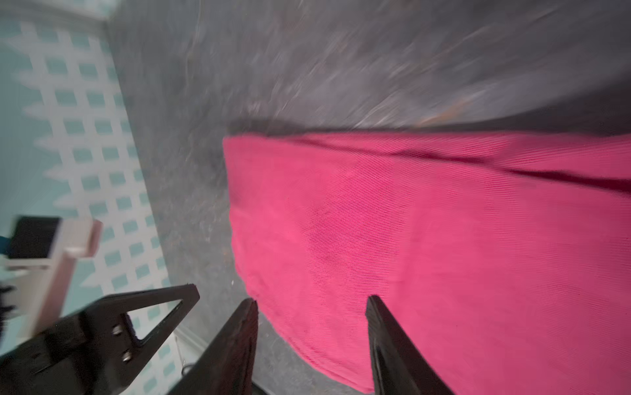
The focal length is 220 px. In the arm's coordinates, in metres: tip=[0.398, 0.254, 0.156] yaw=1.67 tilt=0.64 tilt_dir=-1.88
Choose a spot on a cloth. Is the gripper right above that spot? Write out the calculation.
Cloth: pixel (427, 239)
Where the gripper would land: (391, 228)
Error right in the image: about 0.028 m
Error up in the image: about -0.004 m
Image right, in the arm's axes = (cos(yaw), sin(yaw)) = (cos(1.67), sin(1.67)) = (-0.099, 0.995)
Image up, in the arm's axes = (-sin(yaw), cos(yaw)) = (-0.995, -0.099)
Move = error right * image right + error up * image up = 0.028 * (-0.099, 0.995) + (-0.004) * (-0.995, -0.099) = (0.001, 0.028) m
Target = tip + move = (0.398, 0.254) + (0.001, 0.028) = (0.399, 0.282) m
Length of the move = sqrt(0.001^2 + 0.028^2) = 0.028 m
Lined up (within 0.02 m)? 0.028 >= 0.02, so no
